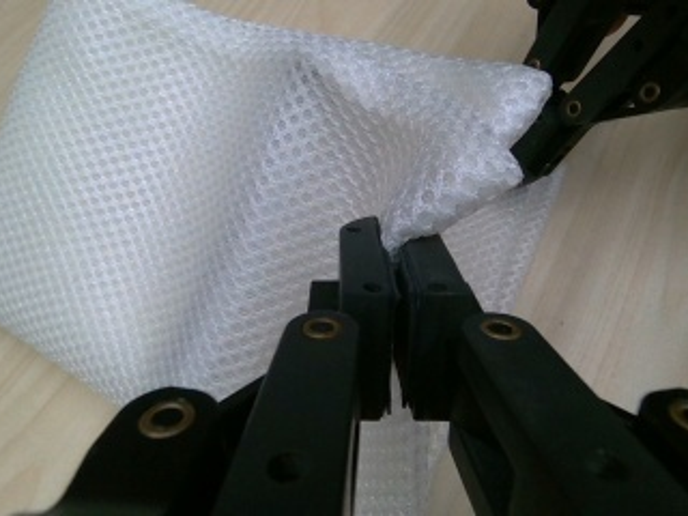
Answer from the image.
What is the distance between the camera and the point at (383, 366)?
The depth is 0.083 meters.
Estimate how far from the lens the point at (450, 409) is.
Close to 0.083 meters.
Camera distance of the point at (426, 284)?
Depth: 0.083 meters.
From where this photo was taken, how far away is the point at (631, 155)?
0.193 meters.
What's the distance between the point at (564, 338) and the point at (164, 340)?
0.144 meters
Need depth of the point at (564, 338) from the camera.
The depth is 0.167 meters.
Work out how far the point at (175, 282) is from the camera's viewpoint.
It's roughly 0.167 meters from the lens.
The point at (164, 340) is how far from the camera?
It's 0.166 meters away.
